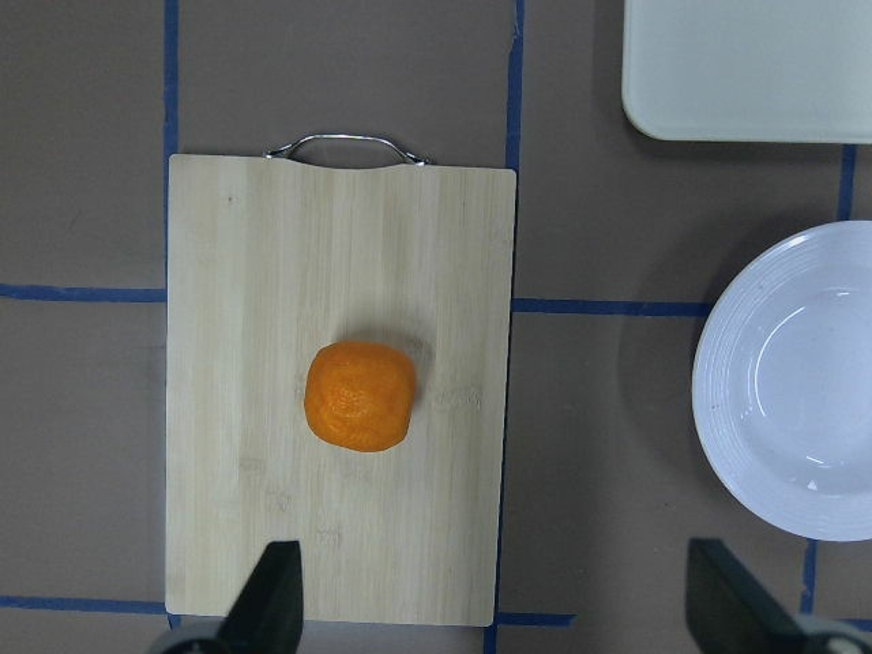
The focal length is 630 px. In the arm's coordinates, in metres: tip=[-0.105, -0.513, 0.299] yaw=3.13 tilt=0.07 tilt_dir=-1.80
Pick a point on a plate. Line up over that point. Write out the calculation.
Plate: pixel (782, 367)
Spot straight below the gripper: (454, 390)
Error right in the picture ~ 0.237 m
Error up in the picture ~ 0.011 m
Picture right, in the arm's axes = (cos(yaw), sin(yaw)) = (cos(3.13), sin(3.13)) = (-1.000, 0.012)
Picture up, in the arm's axes = (-sin(yaw), cos(yaw)) = (-0.012, -1.000)
Move = error right * picture right + error up * picture up = 0.237 * (-1.000, 0.012) + 0.011 * (-0.012, -1.000) = (-0.237, -0.008) m
New position = tip + move = (-0.105, -0.513) + (-0.237, -0.008) = (-0.342, -0.521) m
Distance to move = sqrt((-0.237)**2 + (-0.008)**2) = 0.237 m
Lined up before moving (within 0.02 m)? 0.237 >= 0.02, so no
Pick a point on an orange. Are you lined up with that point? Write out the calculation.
Orange: pixel (359, 398)
Spot straight below the gripper: (454, 390)
Error right in the picture ~ -0.060 m
Error up in the picture ~ 0.006 m
Picture right, in the arm's axes = (cos(yaw), sin(yaw)) = (cos(3.13), sin(3.13)) = (-1.000, 0.012)
Picture up, in the arm's axes = (-sin(yaw), cos(yaw)) = (-0.012, -1.000)
Move = error right * picture right + error up * picture up = -0.060 * (-1.000, 0.012) + 0.006 * (-0.012, -1.000) = (0.060, -0.007) m
New position = tip + move = (-0.105, -0.513) + (0.060, -0.007) = (-0.045, -0.520) m
Distance to move = sqrt(0.060**2 + (-0.007)**2) = 0.060 m
Lined up (within 0.02 m)? 0.060 >= 0.02, so no
